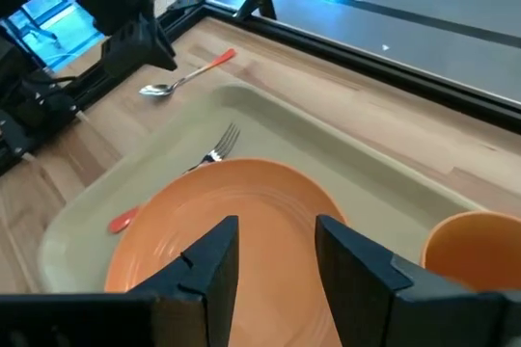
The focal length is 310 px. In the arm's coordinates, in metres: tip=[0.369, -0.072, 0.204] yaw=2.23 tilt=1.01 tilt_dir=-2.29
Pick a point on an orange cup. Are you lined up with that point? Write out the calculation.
Orange cup: at (477, 253)
Going straight down, the gripper lands at: (331, 330)
Gap right in the image ≈ 0.112 m
Gap up in the image ≈ 0.036 m
Image right, in the arm's axes = (cos(yaw), sin(yaw)) = (cos(2.23), sin(2.23)) = (-0.612, 0.790)
Image up, in the arm's axes = (-sin(yaw), cos(yaw)) = (-0.790, -0.612)
Move = gap right · image right + gap up · image up = 0.112 · (-0.612, 0.790) + 0.036 · (-0.790, -0.612) = (-0.097, 0.066) m
New position = tip + move = (0.369, -0.072) + (-0.097, 0.066) = (0.272, -0.006) m
Length of the move = √((-0.097)² + 0.066²) = 0.117 m
Lined up (within 0.02 m)? 0.117 ≥ 0.02, so no
